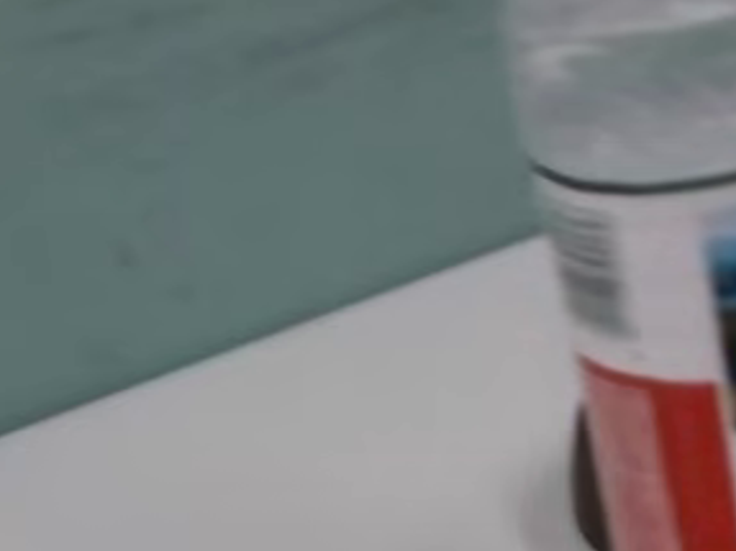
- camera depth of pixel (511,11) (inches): 11
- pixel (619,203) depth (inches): 10
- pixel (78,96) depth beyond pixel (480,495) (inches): 4
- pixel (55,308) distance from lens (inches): 21
